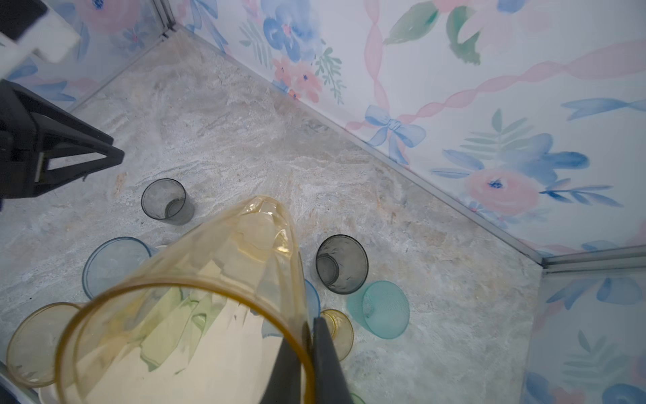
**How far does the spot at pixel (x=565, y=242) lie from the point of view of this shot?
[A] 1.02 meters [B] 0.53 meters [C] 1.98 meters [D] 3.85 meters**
[B]

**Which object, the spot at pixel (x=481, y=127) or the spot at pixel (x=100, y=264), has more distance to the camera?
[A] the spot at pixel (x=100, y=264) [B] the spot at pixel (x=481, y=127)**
[B]

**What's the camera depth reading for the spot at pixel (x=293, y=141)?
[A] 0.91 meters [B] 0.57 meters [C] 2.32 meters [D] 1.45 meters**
[B]

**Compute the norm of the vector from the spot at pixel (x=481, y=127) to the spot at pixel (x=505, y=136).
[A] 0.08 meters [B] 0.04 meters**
[B]

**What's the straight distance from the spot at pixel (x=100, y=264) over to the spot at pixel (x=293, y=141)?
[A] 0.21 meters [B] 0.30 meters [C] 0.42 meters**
[C]

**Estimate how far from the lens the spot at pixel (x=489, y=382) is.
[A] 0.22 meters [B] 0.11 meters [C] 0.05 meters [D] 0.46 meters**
[D]

